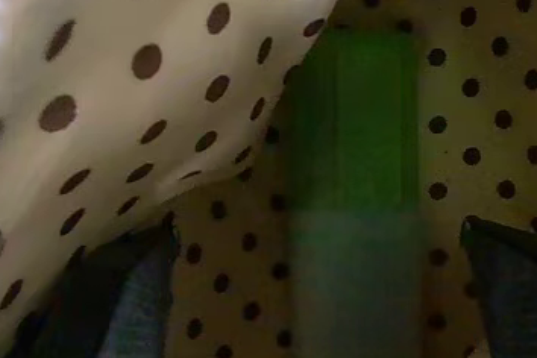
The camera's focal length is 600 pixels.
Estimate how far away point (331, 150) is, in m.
0.115
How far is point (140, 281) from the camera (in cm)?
7.7
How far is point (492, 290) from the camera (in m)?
0.090
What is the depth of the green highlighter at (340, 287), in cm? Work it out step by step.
True size ≈ 2.5 cm
Opposite edges: (293, 289), (420, 285)
Apparent size = √((420 - 293)² + (289 - 285)²) = 127 px
Distance = focal length × true size / apparent size = 600 × 2.5 / 127 = 11.8 cm
